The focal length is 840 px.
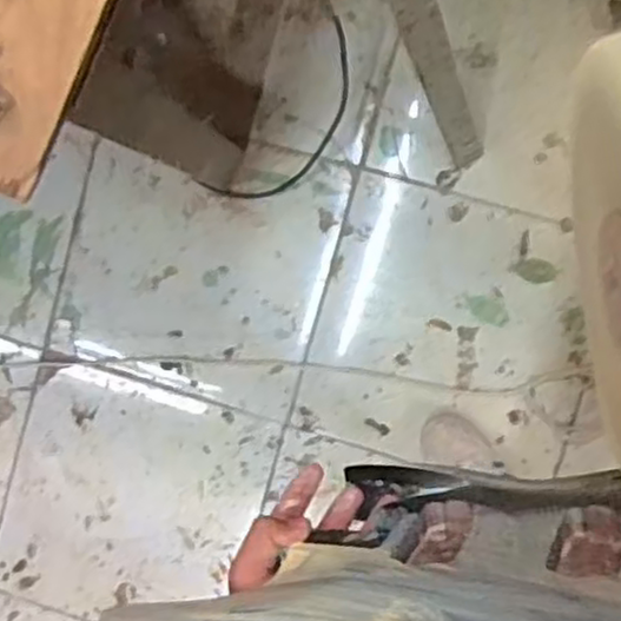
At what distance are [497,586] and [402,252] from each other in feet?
2.715

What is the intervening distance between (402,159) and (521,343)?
317mm

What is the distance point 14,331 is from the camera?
51.38 inches

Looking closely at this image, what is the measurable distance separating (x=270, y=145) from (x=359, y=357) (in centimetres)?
33.8

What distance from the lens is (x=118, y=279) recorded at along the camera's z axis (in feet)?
4.185

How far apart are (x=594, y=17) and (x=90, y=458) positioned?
3.240ft

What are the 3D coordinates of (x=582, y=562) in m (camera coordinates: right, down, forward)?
(0.153, 0.142, 0.472)

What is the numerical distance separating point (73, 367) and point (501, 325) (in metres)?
0.653

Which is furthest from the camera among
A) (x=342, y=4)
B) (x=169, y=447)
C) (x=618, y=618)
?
(x=169, y=447)

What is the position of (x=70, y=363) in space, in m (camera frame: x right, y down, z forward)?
(-0.374, 0.082, 1.303)

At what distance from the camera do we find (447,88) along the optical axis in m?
0.947

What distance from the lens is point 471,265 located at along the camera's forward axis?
1.220 metres

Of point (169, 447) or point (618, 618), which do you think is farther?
point (169, 447)

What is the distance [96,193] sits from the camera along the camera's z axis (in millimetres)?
1276

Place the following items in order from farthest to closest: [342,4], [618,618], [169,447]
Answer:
[169,447], [342,4], [618,618]

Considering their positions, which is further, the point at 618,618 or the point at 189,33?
the point at 189,33

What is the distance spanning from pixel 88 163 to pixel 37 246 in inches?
5.97

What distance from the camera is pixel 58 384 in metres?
1.307

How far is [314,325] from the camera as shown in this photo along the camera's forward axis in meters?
1.259

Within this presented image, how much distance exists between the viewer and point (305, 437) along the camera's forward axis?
1269mm

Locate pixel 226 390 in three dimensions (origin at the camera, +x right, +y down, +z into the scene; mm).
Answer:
(-127, 122, 1273)

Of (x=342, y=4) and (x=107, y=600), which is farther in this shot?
(x=107, y=600)

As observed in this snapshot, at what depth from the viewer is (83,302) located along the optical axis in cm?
128.8
